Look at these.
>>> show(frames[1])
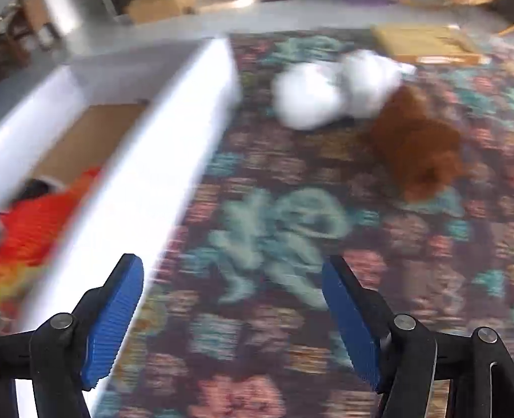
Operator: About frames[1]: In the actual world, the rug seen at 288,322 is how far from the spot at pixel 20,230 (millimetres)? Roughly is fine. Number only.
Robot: 252
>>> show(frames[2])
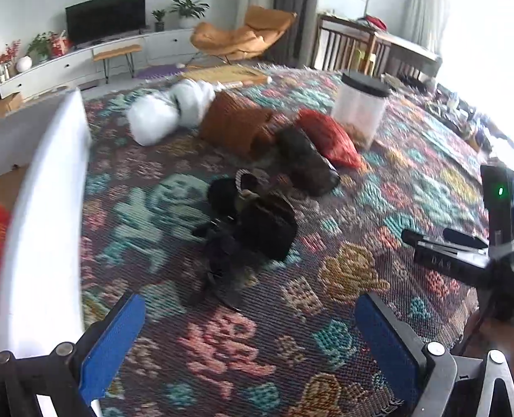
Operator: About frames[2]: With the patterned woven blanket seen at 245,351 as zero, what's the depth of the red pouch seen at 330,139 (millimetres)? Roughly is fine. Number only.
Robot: 151
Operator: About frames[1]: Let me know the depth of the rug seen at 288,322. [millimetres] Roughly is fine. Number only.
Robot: 220
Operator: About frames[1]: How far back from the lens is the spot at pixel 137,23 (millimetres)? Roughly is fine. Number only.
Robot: 2441
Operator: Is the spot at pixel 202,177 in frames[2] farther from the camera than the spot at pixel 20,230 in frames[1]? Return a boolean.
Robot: true
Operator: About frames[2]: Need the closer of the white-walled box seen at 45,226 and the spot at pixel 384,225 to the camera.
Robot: white-walled box seen at 45,226
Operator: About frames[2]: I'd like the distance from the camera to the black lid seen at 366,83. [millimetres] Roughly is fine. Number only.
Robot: 322
